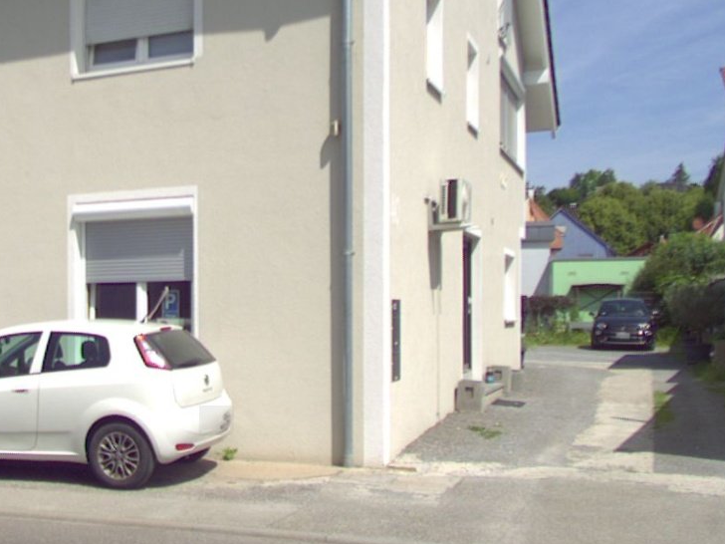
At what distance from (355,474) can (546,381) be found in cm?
926

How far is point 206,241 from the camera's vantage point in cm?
1033

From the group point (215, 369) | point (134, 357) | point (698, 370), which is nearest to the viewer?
point (134, 357)

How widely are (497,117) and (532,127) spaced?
588cm

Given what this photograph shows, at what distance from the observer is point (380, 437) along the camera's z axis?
983cm

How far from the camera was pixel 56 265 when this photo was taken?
1078cm

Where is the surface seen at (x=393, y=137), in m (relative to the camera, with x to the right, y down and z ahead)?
(0.27, -1.27, 10.17)

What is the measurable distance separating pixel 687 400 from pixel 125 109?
9272mm

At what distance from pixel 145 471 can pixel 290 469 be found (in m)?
1.62

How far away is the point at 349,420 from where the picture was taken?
32.5 ft

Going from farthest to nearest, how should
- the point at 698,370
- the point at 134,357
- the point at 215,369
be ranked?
the point at 698,370 → the point at 215,369 → the point at 134,357

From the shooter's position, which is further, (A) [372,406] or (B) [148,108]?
(B) [148,108]

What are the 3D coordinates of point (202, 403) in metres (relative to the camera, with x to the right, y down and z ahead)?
(-1.43, 1.15, 8.95)

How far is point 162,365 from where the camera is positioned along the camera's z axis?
859 centimetres

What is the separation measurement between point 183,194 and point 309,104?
1588mm

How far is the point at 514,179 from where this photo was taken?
19744 millimetres

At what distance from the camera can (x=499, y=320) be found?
1755 cm

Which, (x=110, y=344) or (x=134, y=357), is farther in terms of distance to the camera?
(x=110, y=344)

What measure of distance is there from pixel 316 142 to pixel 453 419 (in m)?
4.01

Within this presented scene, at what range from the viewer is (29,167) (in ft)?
35.9

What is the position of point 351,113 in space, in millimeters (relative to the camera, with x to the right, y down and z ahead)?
(-138, -1491, 9916)

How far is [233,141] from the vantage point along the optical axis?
10.3 m
